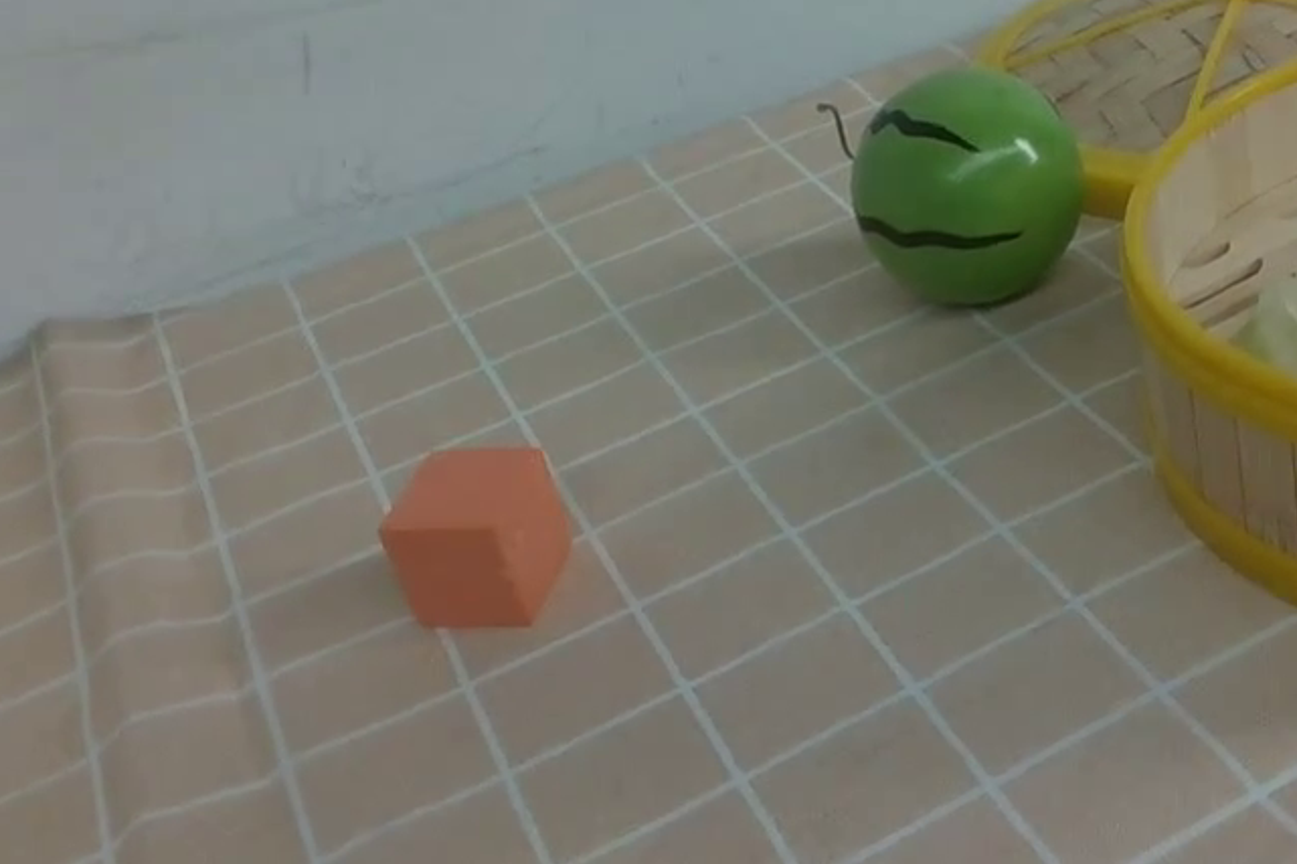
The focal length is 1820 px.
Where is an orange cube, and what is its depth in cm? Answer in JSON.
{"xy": [472, 531], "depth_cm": 48.8}
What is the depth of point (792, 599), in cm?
49.5
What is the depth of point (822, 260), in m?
0.653
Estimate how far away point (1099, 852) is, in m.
0.401
